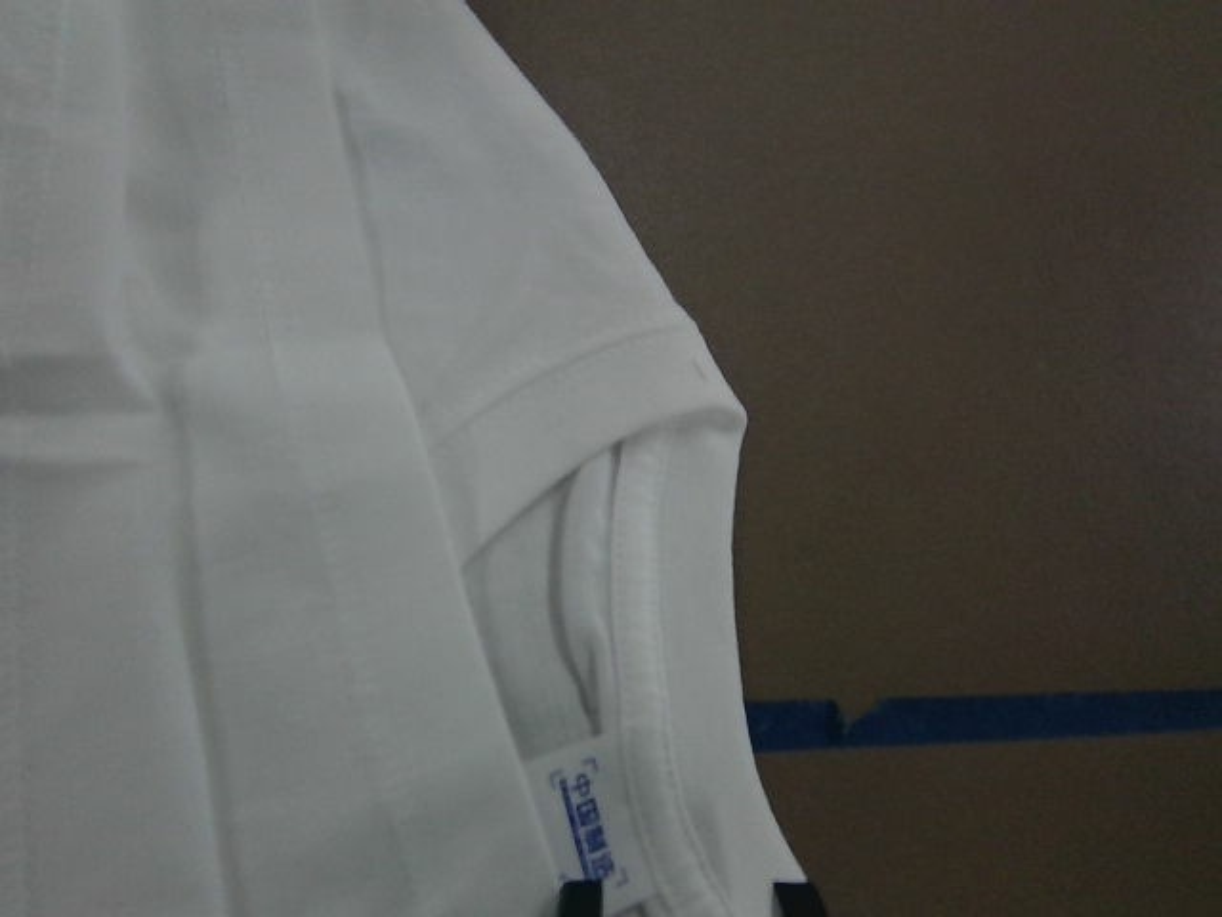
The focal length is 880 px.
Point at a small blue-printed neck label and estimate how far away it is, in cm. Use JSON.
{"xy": [579, 788], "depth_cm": 16.0}
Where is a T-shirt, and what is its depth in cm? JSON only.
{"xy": [371, 428], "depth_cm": 17.0}
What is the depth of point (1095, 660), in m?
0.215
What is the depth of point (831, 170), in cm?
23.5
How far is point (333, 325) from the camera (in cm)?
17.5
